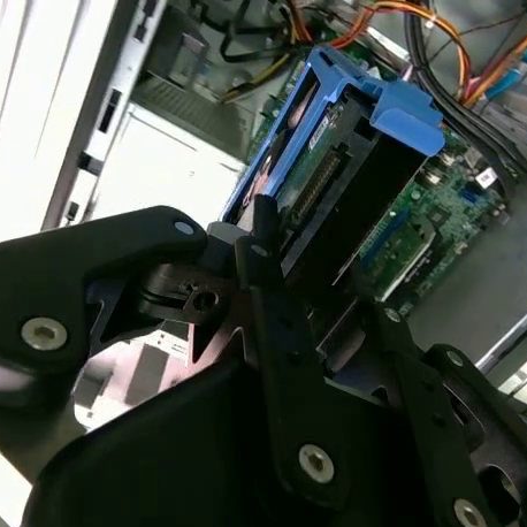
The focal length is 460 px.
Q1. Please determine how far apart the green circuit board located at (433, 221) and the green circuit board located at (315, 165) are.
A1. 14.2 inches.

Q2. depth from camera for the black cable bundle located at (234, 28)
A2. 14.9 inches.

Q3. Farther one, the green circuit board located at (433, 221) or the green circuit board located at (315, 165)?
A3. The green circuit board located at (433, 221).

